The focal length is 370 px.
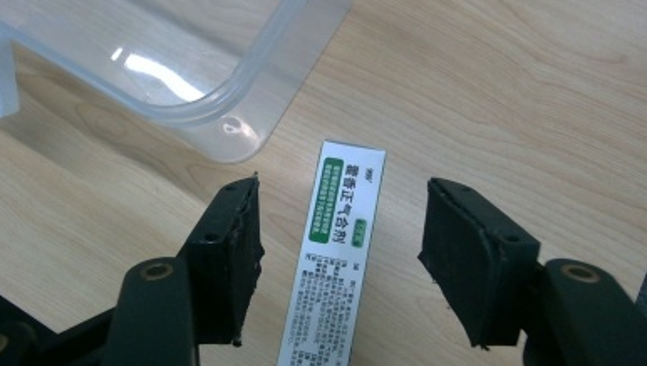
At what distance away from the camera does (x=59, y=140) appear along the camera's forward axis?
0.254m

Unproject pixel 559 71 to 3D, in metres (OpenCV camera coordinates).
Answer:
(0.170, -0.081, 0.267)

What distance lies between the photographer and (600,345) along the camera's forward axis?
51 mm

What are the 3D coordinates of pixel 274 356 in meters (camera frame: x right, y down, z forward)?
(-0.031, 0.109, 0.227)

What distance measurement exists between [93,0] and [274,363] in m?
0.299

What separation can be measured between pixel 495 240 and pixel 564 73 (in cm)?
25.6

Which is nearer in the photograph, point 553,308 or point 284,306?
point 553,308

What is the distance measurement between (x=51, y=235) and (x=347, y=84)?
230 millimetres

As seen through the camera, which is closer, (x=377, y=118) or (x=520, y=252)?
(x=520, y=252)

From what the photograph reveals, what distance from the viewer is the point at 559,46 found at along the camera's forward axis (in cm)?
27.1

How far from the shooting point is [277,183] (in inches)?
9.79

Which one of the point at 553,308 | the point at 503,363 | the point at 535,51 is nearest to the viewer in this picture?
the point at 553,308

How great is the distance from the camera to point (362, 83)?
26.4 centimetres

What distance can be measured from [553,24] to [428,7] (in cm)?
9.3

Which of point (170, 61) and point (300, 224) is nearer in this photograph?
point (300, 224)

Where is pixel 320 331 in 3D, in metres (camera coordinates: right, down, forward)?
(-0.001, 0.058, 0.142)

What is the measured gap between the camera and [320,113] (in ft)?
0.850

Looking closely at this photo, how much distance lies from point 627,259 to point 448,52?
18.0cm

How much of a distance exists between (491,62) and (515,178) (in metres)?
0.087

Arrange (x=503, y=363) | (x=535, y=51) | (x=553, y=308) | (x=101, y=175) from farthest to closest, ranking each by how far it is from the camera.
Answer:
(x=535, y=51) → (x=101, y=175) → (x=503, y=363) → (x=553, y=308)

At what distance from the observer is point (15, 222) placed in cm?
24.1

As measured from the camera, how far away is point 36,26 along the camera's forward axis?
27.1 cm

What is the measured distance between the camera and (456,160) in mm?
253
